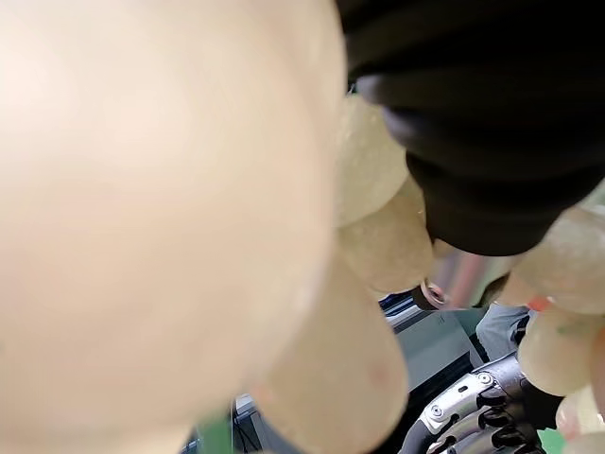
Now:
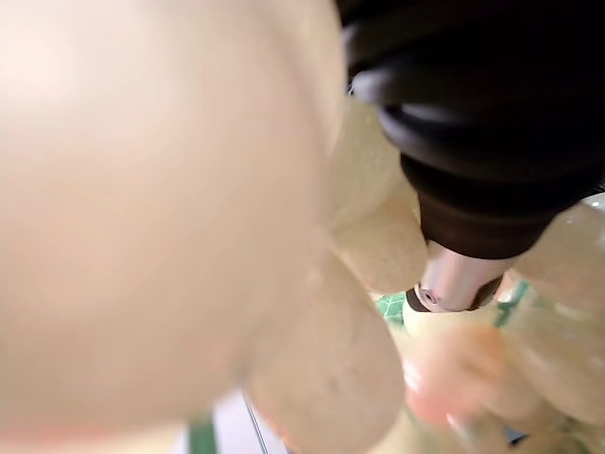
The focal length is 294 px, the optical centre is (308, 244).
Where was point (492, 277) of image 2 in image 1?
on the gripper
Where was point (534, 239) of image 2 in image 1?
on the gripper
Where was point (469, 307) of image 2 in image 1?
on the gripper
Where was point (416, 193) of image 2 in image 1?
on the gripper
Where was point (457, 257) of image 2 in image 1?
on the gripper
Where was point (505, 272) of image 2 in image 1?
on the gripper
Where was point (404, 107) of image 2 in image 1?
on the gripper
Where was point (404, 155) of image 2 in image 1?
on the gripper
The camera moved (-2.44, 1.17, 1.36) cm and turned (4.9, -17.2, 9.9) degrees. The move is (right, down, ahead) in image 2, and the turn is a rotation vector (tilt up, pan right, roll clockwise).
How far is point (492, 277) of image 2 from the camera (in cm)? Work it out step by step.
In image 1: it moves with the camera, so can't triangulate
Depth ≈ 8.3 cm
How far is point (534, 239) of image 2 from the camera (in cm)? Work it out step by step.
In image 1: it moves with the camera, so can't triangulate
Depth ≈ 7.2 cm
